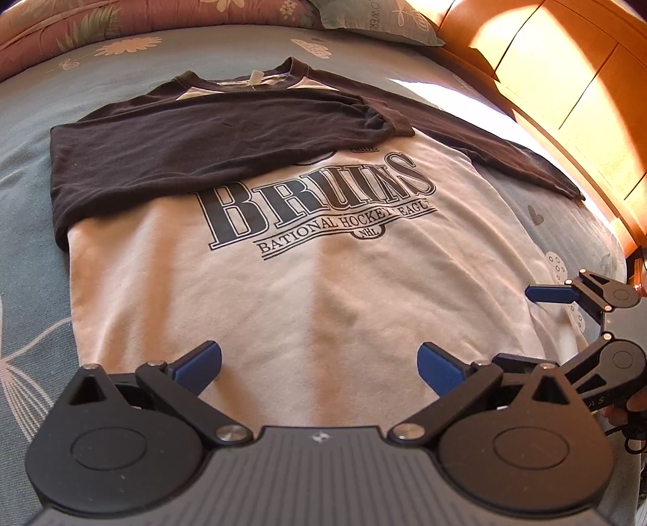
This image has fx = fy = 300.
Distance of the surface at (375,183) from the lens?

26.2 cm.

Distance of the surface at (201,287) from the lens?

16.9 cm.

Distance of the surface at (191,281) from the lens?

17.0 cm.

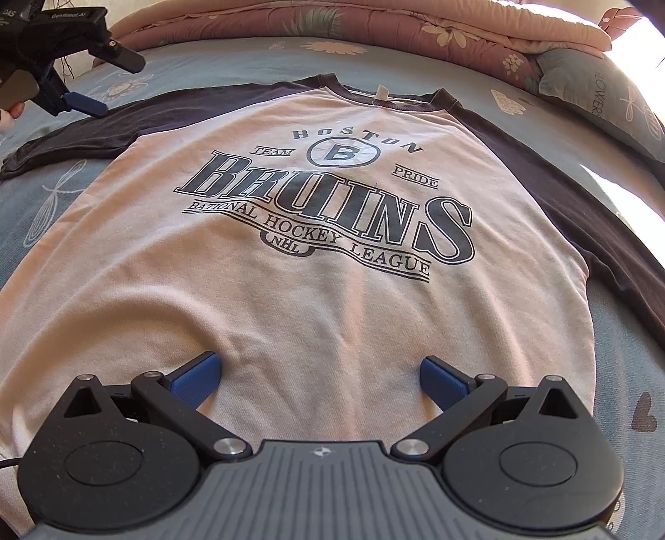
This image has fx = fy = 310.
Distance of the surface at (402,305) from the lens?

16.4 cm.

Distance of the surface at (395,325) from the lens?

15.7 cm.

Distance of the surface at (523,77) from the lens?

51.0 cm.

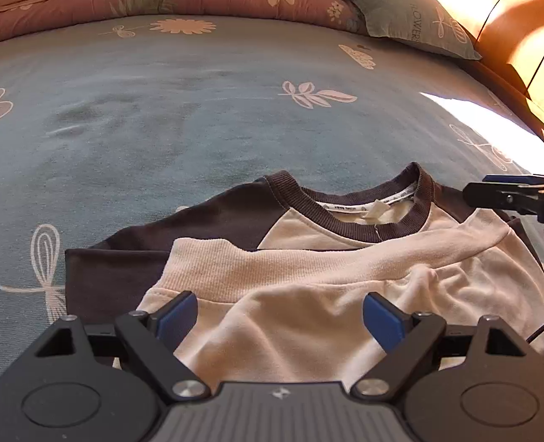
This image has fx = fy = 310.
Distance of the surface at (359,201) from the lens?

28.8 cm.

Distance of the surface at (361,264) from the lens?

21.5 cm.

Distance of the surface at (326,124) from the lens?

37.9 cm.

